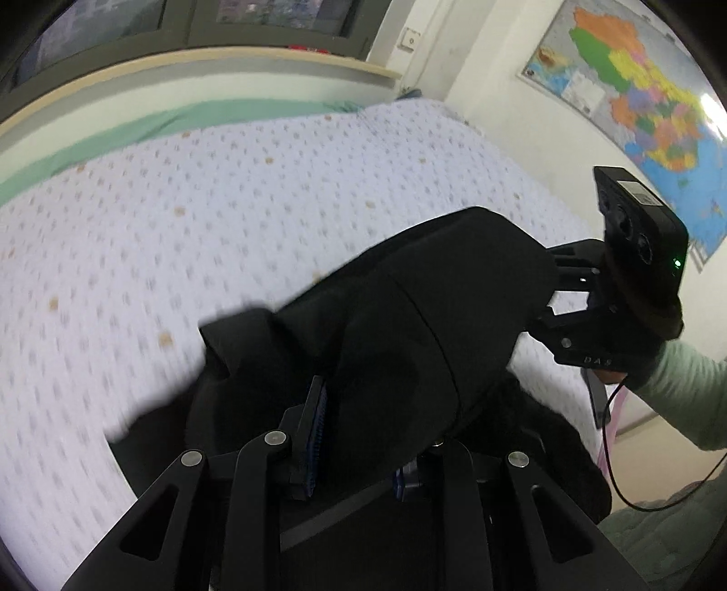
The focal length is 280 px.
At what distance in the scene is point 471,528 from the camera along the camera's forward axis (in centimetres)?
4.1

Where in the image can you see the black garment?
(409, 328)

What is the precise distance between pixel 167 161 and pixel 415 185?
1.568 feet

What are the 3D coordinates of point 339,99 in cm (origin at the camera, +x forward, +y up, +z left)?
(67.9, 64.1, 5.8)

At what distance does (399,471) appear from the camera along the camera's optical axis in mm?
70

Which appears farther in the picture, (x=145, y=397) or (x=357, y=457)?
(x=145, y=397)

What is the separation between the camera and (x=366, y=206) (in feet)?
1.489

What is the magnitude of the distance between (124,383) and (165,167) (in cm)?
35.3

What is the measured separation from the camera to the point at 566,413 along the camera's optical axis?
14.05 inches

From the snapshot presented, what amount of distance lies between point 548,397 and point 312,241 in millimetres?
441

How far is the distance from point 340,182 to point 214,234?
0.247m

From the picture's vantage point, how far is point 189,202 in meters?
0.332

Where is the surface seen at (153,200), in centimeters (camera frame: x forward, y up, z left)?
(30.7, 15.9, 30.0)

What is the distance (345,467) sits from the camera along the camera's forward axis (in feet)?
0.251

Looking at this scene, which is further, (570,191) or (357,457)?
(570,191)

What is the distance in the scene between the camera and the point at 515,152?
0.738 metres

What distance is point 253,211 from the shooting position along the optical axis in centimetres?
36.7

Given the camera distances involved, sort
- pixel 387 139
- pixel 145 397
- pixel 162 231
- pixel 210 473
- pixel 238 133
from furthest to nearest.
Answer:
pixel 387 139
pixel 238 133
pixel 162 231
pixel 145 397
pixel 210 473
